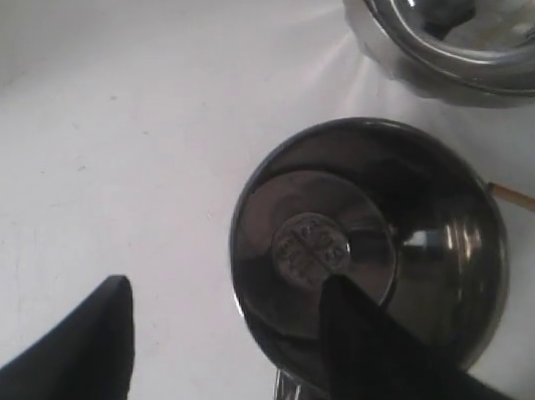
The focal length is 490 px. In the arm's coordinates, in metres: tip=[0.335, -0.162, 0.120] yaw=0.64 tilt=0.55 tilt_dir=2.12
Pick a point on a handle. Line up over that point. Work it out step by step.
Handle: at (505, 193)
Where the gripper would land: (211, 293)
Offset right in the image ≈ 0.136 m
Offset up in the image ≈ 0.046 m
Image right, in the arm's axes = (cos(yaw), sin(yaw)) = (cos(0.64), sin(0.64)) = (0.802, 0.597)
Image up, in the arm's axes = (-sin(yaw), cos(yaw)) = (-0.597, 0.802)
Move = offset right × image right + offset up × image up = 0.136 × (0.802, 0.597) + 0.046 × (-0.597, 0.802) = (0.082, 0.118) m
New position = tip + move = (0.335, -0.162) + (0.082, 0.118) = (0.417, -0.044) m
Length of the move = √(0.082² + 0.118²) = 0.144 m
Lined up before moving (within 0.02 m)? 0.144 ≥ 0.02, so no
